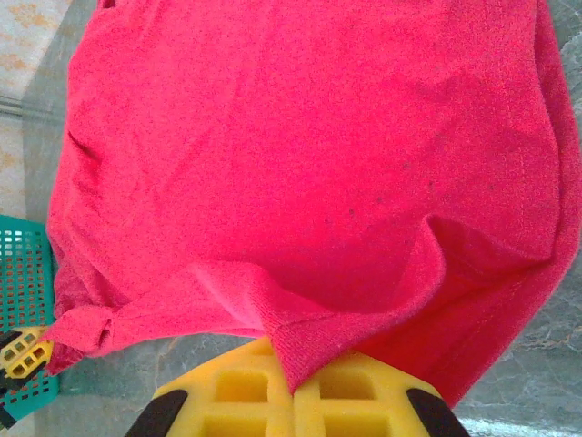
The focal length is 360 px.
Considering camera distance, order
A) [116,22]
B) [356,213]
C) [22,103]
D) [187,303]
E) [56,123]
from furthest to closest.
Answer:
[22,103]
[56,123]
[116,22]
[187,303]
[356,213]

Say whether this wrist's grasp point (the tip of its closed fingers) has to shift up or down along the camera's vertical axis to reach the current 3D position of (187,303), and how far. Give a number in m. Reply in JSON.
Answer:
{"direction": "down", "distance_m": 0.035}

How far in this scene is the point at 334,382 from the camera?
72 mm

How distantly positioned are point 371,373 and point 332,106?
0.17 metres

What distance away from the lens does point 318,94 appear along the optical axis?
22.1 centimetres

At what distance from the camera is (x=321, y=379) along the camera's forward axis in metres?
0.07

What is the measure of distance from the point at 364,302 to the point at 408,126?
0.318 ft

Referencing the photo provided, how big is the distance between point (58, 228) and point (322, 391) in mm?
510

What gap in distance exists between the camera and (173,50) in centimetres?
33.5

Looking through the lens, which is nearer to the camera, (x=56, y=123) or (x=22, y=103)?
(x=56, y=123)

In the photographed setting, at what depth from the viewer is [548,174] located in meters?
0.14

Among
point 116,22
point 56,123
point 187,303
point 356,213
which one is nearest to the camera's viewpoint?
point 356,213

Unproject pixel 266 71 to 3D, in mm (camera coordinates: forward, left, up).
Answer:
(251, 20, 102)

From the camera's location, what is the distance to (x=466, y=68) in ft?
0.54

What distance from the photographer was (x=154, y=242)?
347 mm

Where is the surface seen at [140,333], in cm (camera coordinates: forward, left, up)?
(34.0, 14.9, -11.4)

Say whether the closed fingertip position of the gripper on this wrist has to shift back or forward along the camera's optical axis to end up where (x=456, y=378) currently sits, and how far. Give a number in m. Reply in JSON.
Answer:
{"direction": "forward", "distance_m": 0.061}

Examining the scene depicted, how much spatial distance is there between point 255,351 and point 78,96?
0.47m

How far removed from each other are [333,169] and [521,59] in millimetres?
104

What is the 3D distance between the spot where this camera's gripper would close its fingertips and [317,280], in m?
0.13

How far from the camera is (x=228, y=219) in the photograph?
276 millimetres

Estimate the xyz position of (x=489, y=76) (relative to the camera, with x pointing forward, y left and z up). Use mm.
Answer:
(156, -87, 61)

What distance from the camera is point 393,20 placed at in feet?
0.62

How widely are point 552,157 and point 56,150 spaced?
0.68 m

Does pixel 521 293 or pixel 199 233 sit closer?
pixel 521 293

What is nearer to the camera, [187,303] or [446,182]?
[446,182]

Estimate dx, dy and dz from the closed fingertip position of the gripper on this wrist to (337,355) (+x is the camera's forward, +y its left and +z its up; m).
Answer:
(-0.017, -0.009, 0.005)
